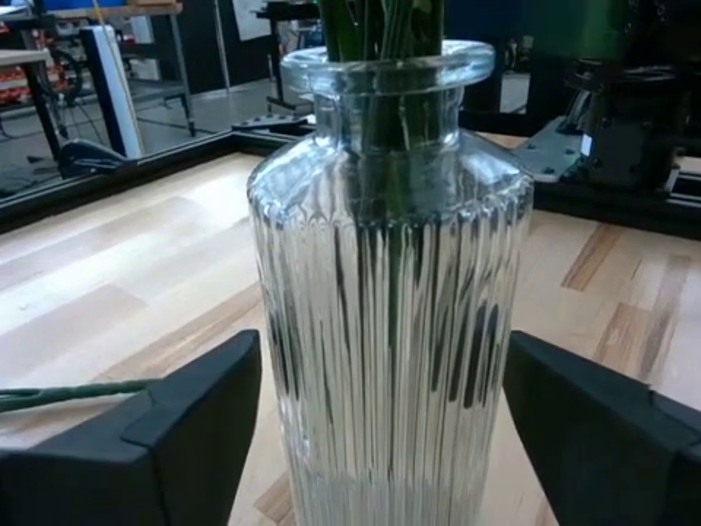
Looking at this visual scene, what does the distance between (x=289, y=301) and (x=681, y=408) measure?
0.205 feet

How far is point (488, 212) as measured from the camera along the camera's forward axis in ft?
0.247

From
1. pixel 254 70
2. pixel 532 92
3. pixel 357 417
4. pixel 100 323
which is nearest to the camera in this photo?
pixel 357 417

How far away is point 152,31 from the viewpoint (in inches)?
143.75

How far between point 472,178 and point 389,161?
1.4cm

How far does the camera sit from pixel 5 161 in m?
3.025

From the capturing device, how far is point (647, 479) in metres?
0.063

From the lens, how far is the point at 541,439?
0.292 ft

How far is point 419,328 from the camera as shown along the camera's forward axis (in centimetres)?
8.0

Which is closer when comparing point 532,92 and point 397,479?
point 397,479

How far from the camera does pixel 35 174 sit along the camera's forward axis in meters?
2.820

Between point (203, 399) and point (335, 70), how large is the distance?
5.3cm

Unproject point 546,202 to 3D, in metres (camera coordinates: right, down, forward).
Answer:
(0.136, -0.042, 0.332)

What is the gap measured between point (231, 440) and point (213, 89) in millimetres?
4925

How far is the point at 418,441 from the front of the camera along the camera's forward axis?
0.091 metres

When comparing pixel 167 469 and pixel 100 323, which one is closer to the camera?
pixel 167 469

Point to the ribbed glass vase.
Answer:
(387,263)

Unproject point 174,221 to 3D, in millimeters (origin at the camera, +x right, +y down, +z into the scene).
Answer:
(-132, -31, 351)
